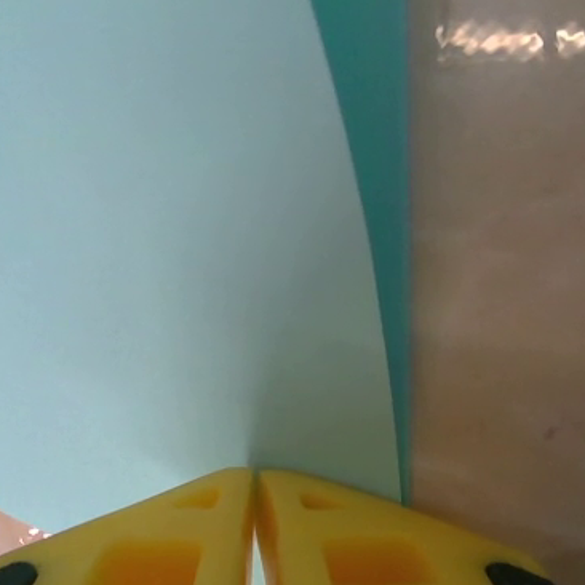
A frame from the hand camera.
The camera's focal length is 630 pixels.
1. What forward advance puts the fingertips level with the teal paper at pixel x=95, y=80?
0.013m
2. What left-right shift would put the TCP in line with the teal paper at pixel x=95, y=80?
0.022m left
